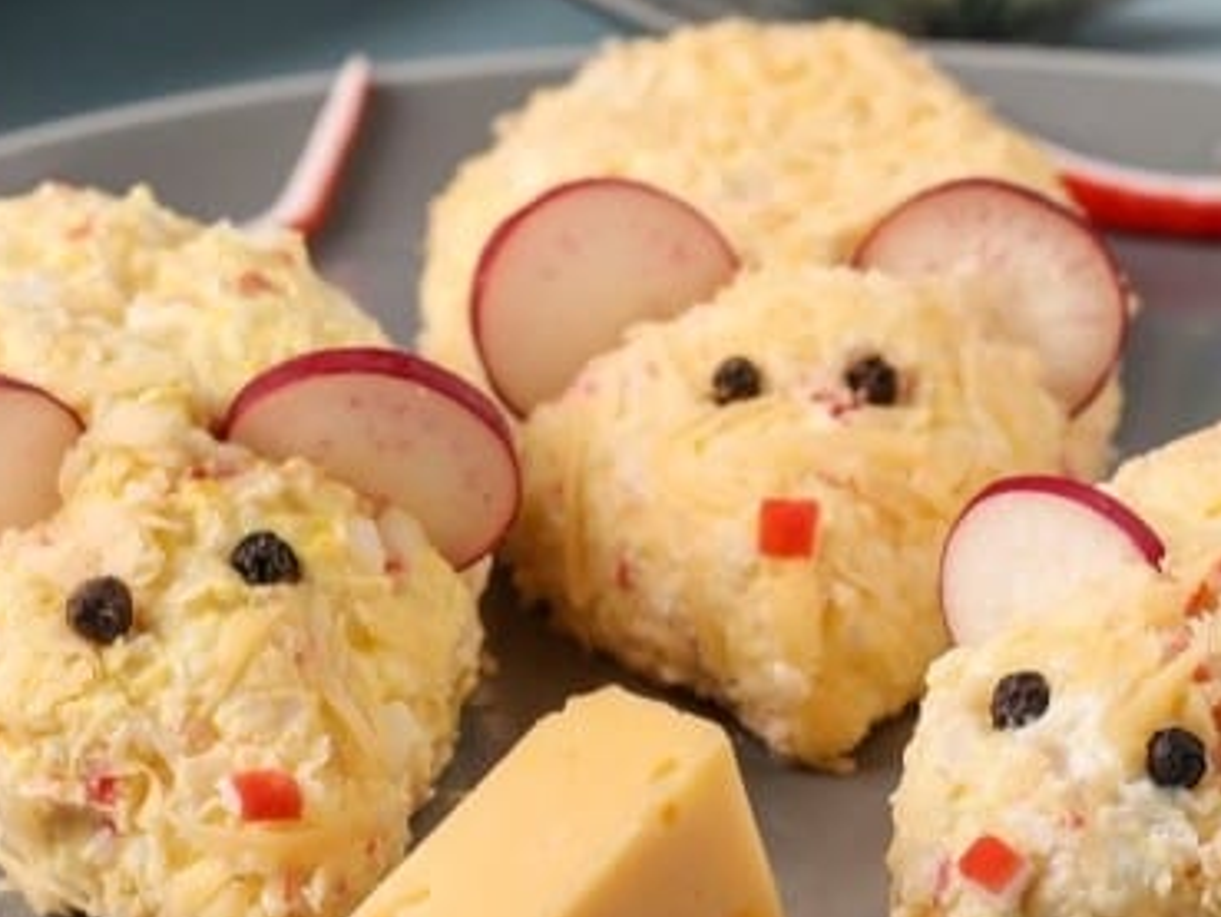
> Estimate the camera's range to the white radish slice near (388, 438). Measure in cm. Format: JSON
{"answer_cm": 57.3}
> Give the true size of the white radish slice near (388, 438) along its longest axis. Measure in cm. Format: JSON
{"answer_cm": 2.7}
